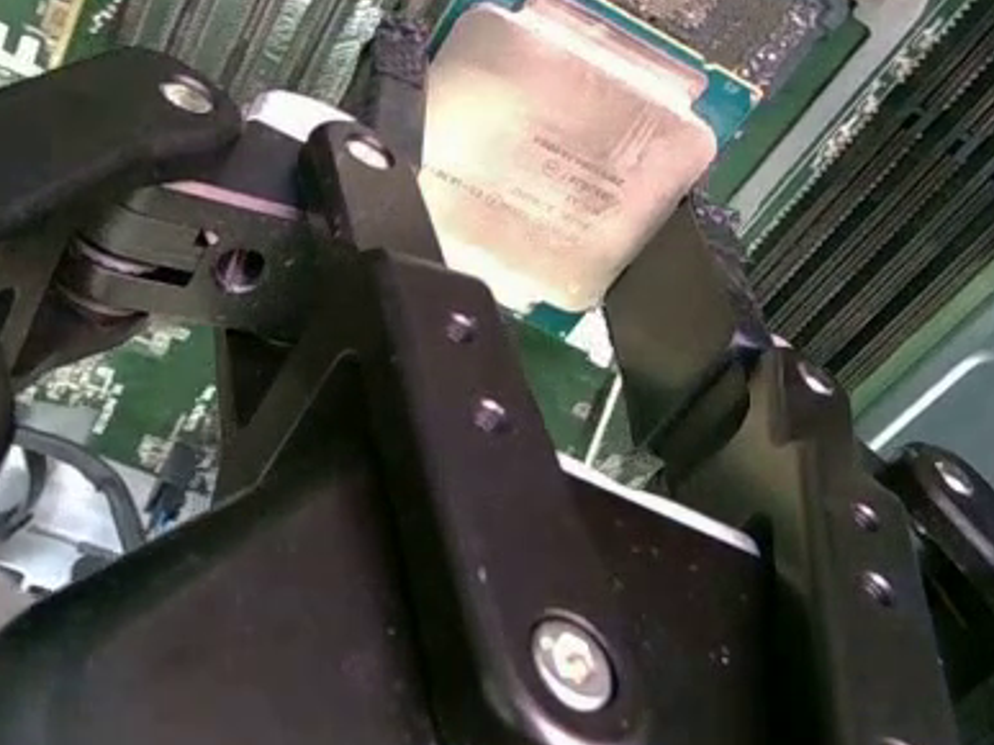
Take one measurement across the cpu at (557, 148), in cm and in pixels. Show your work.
Real size ≈ 4.2 cm
Edge pixels: (429, 66), (667, 219)
Apparent size = √((667 - 429)² + (219 - 66)²) = 283 px
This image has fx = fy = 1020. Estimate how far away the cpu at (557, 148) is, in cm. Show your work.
Distance from the camera = focal length · real size / apparent size = 1020 · 4.2 / 283 = 15.1 cm
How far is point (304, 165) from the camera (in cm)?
11.2
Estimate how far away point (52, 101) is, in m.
0.094
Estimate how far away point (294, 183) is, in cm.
11.1
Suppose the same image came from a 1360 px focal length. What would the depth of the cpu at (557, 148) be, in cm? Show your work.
Distance from the camera = focal length · real size / apparent size = 1360 · 4.2 / 283 = 20.2 cm
